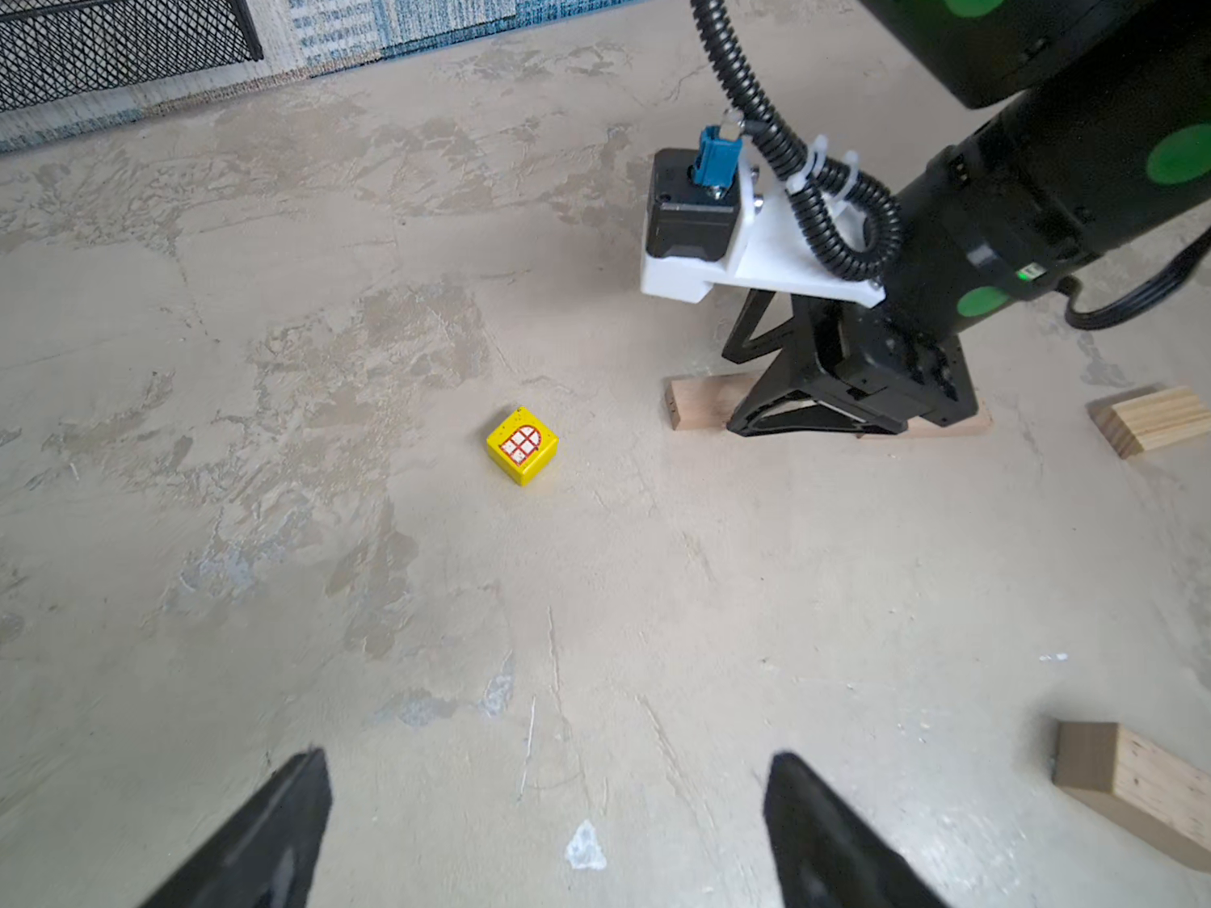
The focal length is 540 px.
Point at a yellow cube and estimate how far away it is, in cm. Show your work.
Position in the image: (522, 444)
Edge pixels: (501, 424), (543, 466)
Span in pixels = √((543 - 501)² + (466 - 424)²) = 59 px
Physical span ≈ 3.2 cm
Distance = focal length × physical span / span in pixels = 540 × 3.2 / 59 = 29.3 cm
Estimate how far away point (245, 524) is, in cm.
29.2
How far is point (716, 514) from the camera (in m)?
0.304
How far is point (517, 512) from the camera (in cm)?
30.1
